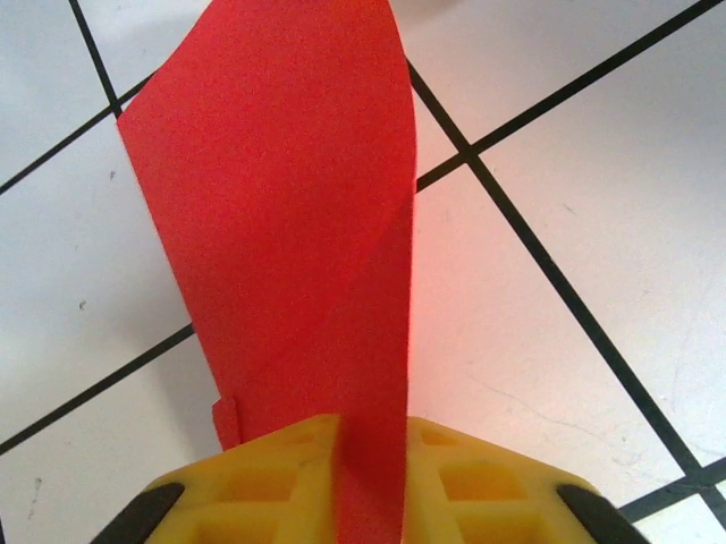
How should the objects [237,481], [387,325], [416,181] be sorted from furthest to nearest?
[416,181], [387,325], [237,481]

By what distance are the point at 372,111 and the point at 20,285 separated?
5.96 inches

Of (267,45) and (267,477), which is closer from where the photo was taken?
(267,477)

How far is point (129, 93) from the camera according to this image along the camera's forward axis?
0.581 feet

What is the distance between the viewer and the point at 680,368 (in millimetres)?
107

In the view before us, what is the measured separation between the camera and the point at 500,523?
2.32 inches

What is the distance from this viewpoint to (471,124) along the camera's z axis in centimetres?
13.4

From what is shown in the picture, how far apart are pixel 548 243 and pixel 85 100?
187 mm

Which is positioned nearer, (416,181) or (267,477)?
(267,477)

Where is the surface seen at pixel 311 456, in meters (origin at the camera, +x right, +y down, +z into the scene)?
(-0.008, 0.030, 0.073)

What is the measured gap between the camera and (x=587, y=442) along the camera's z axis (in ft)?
0.36

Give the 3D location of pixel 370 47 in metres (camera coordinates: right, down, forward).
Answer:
(0.003, -0.070, 0.137)

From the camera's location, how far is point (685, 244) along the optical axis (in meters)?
0.11

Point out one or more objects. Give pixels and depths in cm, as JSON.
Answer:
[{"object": "red paper", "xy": [285, 214], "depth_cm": 13.5}]

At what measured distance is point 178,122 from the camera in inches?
6.22

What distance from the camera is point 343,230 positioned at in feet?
0.41

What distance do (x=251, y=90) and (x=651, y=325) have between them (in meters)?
0.14

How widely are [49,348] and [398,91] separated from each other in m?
0.15
